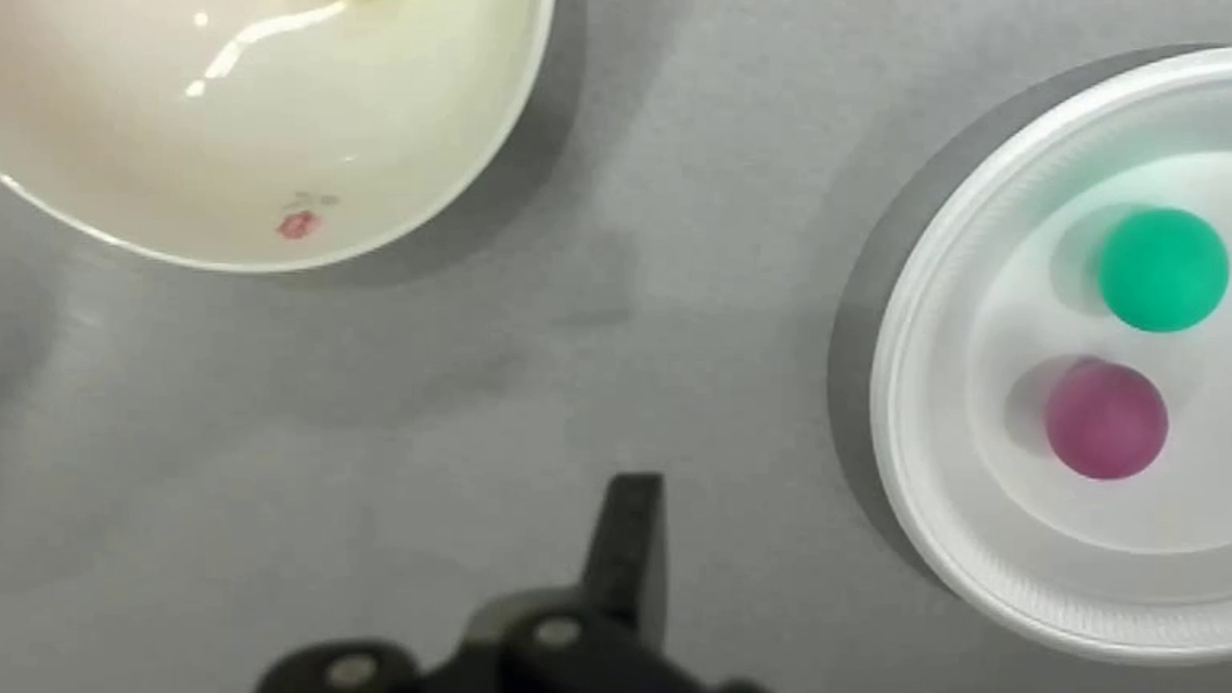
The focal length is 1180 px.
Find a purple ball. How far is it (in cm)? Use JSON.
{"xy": [1104, 409], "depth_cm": 37.8}
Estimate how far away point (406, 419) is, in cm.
42.1
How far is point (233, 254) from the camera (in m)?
0.309
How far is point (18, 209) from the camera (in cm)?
38.8
